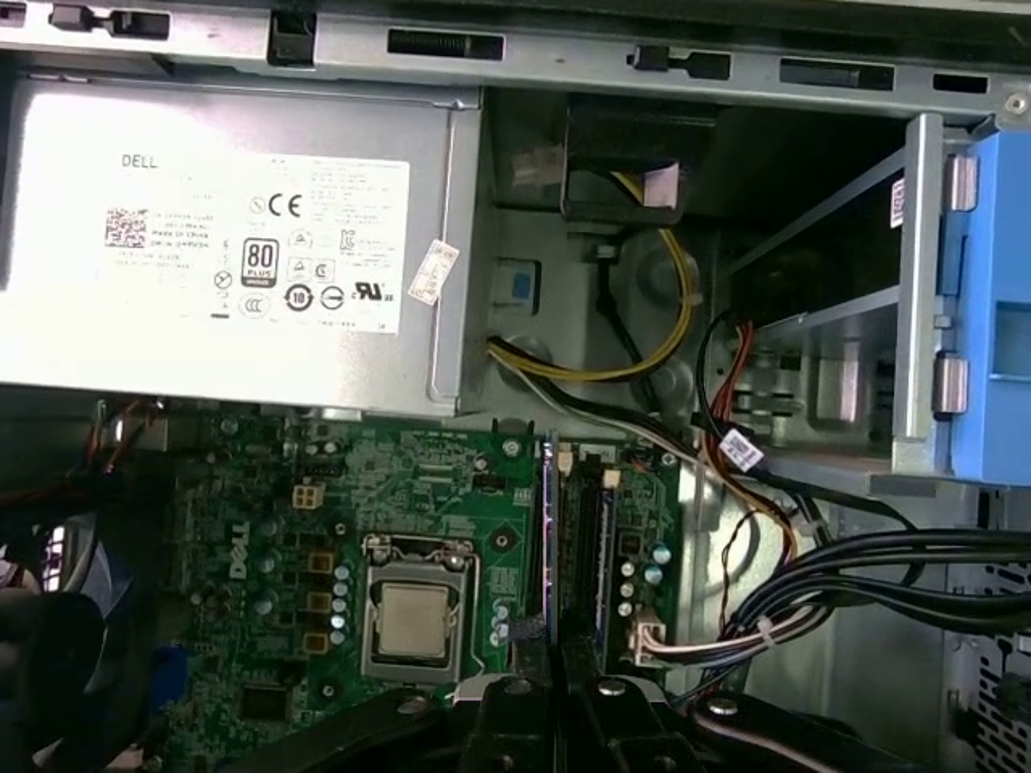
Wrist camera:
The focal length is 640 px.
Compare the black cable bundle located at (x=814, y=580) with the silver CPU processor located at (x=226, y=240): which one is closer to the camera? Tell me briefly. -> The silver CPU processor, it seems.
